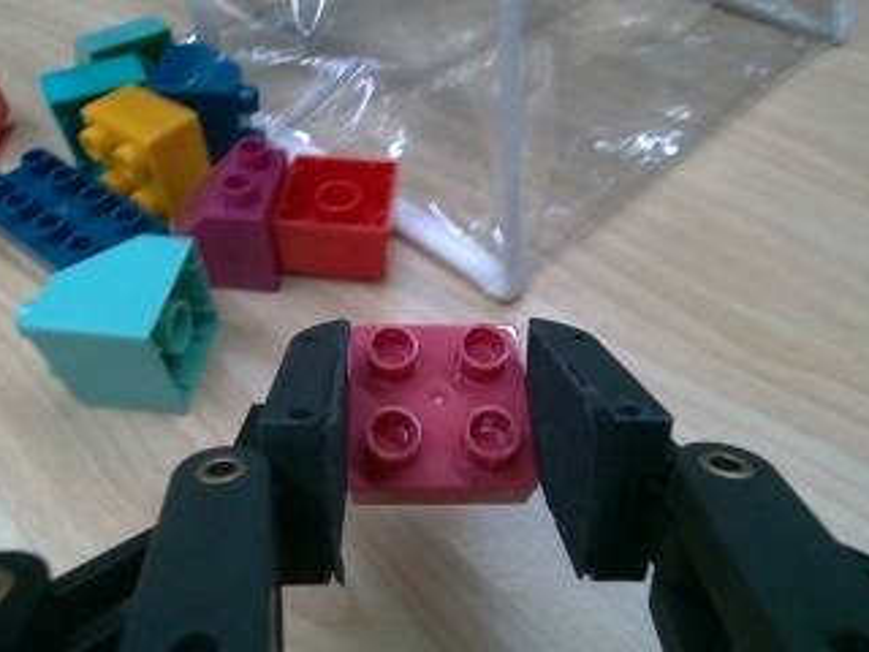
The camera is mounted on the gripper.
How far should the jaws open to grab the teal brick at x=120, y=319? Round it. 5 cm
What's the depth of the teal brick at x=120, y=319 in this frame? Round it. 13 cm
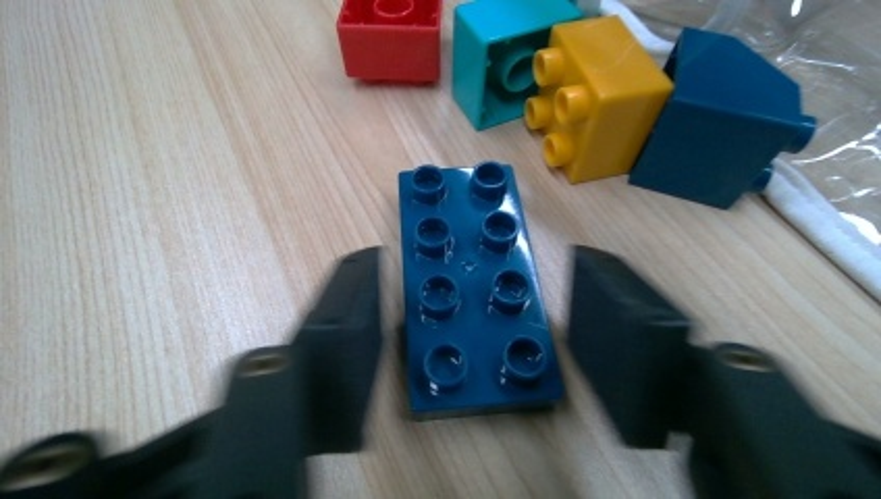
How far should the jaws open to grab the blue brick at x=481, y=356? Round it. 3 cm
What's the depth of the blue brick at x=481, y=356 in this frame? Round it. 9 cm
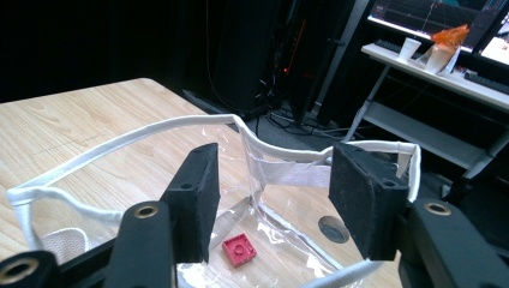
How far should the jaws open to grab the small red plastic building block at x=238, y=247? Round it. 3 cm
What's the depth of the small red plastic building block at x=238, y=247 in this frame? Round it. 32 cm
